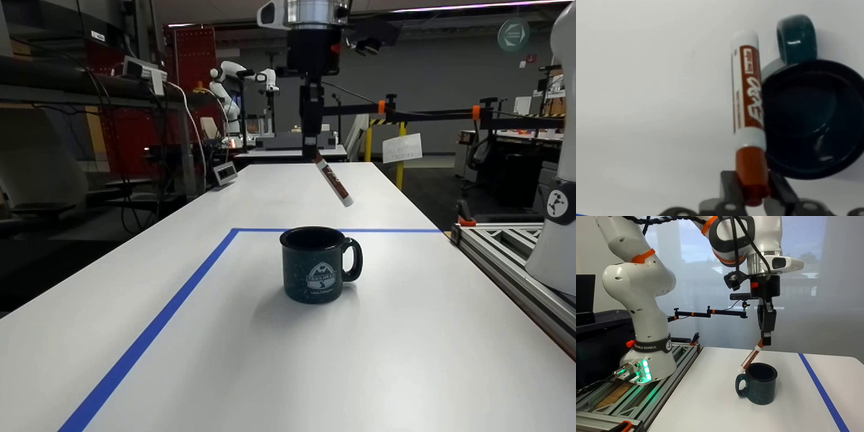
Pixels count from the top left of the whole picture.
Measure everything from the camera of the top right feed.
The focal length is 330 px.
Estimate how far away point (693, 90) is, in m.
0.365
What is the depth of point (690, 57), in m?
0.351
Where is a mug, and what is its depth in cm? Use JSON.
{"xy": [819, 120], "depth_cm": 34.1}
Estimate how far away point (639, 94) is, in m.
0.377
